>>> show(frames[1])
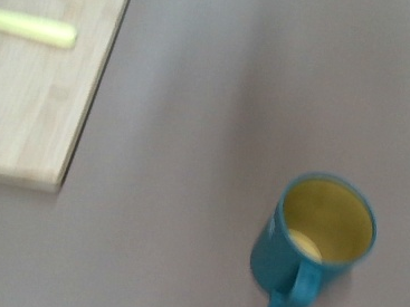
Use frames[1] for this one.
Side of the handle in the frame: left.
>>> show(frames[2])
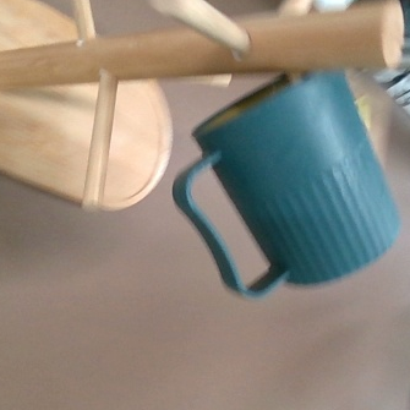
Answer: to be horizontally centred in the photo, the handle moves left.
